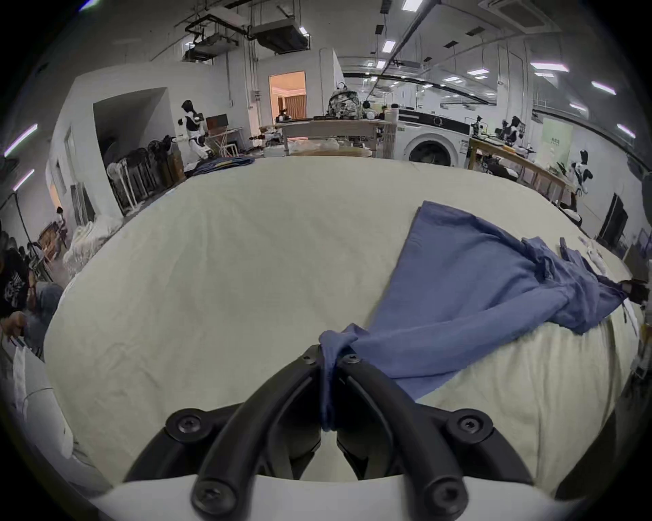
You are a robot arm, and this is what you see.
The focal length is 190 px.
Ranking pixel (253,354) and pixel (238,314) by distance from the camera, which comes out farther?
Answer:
Pixel (238,314)
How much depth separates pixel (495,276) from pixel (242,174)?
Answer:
~39 centimetres
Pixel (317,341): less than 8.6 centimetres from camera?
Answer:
No
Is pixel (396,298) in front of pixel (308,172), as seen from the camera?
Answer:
Yes
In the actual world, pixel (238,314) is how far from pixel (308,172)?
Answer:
~52 centimetres
